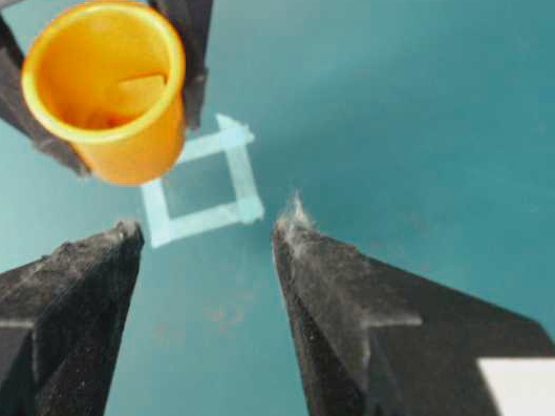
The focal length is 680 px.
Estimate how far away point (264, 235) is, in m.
0.385
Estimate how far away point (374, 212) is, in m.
0.377
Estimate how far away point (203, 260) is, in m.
0.386
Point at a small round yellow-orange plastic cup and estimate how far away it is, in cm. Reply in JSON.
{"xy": [104, 73], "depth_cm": 27.9}
